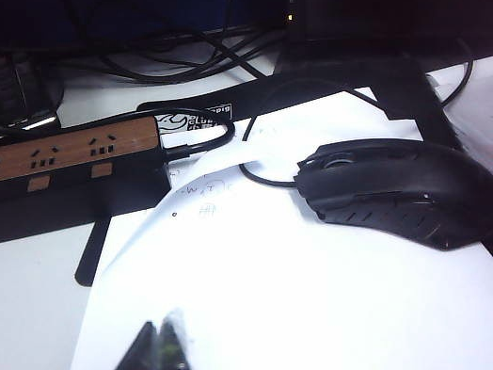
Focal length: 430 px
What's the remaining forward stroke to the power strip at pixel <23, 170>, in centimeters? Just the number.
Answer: 18.7
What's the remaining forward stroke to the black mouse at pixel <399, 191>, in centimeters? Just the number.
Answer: 13.7
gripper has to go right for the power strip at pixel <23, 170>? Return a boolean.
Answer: False
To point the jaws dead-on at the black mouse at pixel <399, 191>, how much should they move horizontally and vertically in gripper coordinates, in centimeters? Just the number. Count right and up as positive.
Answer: [12.0, -6.1]
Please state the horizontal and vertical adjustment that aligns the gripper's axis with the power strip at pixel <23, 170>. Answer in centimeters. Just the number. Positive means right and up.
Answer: [-11.7, -8.2]
